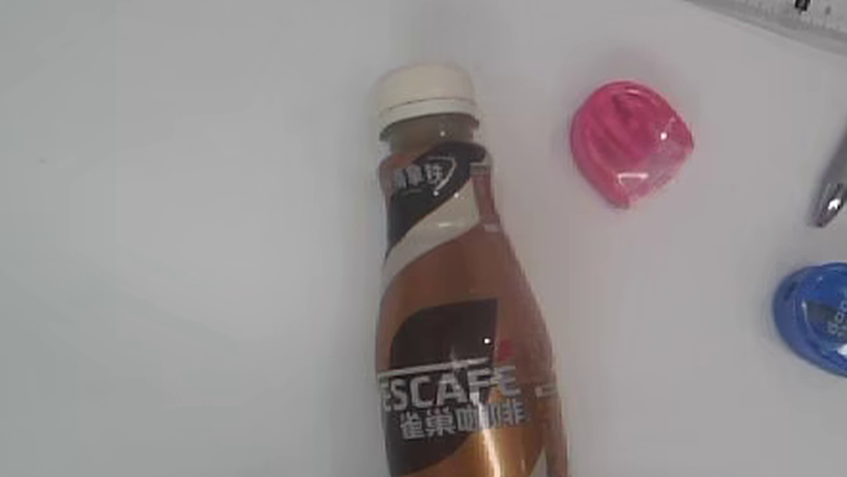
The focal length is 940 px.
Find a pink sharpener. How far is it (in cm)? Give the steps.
Location: (631, 144)
Opposite edges: (586, 99), (667, 180)
Size in pixels = √((667 − 586)² + (180 − 99)²) = 115 px
Physical size ≈ 4.1 cm
Depth = focal length × physical size / size in pixels = 940 × 4.1 / 115 = 33.5 cm
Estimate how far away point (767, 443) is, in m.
0.348
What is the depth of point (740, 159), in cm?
35.2
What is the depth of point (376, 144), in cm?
33.5
